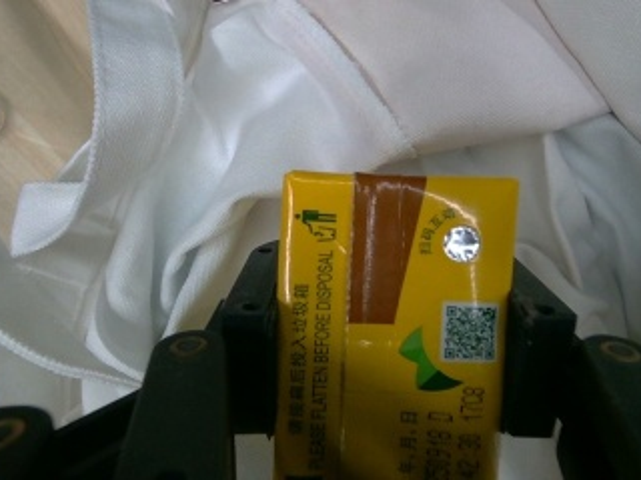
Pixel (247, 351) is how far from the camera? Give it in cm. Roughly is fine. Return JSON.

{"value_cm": 7}

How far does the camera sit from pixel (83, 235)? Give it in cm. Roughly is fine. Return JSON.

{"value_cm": 16}

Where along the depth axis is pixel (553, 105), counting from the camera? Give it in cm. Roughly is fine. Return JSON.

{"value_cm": 14}

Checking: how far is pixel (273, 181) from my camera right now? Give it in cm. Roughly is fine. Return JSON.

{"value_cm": 14}

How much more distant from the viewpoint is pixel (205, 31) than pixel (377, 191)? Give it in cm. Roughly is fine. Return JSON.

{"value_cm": 8}

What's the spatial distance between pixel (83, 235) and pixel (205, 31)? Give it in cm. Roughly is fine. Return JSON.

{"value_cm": 9}

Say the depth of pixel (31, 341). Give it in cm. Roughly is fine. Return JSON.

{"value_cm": 12}

